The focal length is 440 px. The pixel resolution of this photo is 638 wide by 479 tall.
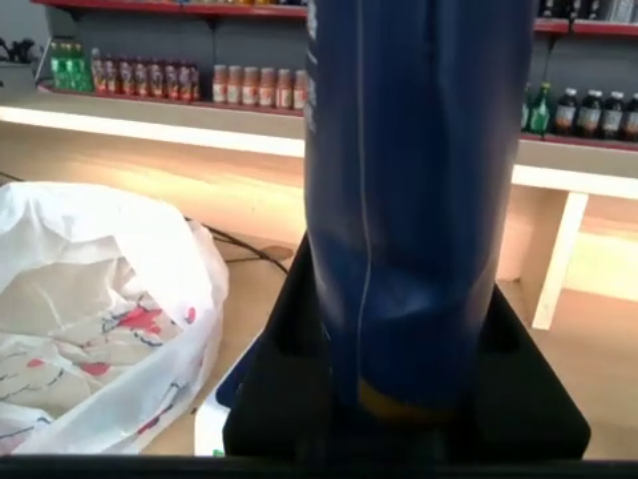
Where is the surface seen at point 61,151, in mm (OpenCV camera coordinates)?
(-397, -137, 697)

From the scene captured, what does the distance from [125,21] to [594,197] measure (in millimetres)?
2083

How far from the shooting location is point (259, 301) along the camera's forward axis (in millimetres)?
505

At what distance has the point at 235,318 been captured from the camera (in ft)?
1.549

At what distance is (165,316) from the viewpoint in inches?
18.27

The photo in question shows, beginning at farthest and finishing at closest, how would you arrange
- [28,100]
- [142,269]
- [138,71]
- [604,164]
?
[138,71] > [28,100] > [142,269] > [604,164]

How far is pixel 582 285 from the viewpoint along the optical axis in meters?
0.531

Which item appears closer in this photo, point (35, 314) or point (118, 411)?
point (118, 411)

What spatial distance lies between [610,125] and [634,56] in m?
0.336

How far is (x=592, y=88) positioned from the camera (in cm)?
153.7

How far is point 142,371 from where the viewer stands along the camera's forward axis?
0.340 metres

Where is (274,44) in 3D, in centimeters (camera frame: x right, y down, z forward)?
(-18.5, -80.9, 182.1)

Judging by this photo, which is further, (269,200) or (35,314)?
(269,200)

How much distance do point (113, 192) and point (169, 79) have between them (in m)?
1.532

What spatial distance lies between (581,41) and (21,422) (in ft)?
6.077

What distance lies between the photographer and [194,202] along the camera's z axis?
66.3 cm

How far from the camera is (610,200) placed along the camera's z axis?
0.472 meters

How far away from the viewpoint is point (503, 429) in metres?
0.063

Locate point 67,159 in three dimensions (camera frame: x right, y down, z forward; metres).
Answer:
(-0.391, -0.125, 0.701)

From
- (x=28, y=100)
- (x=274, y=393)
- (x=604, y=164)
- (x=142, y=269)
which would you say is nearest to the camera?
(x=274, y=393)

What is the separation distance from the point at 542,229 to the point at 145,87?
1.759m

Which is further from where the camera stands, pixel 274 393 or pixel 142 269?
pixel 142 269

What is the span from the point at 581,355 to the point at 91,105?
2.147 feet
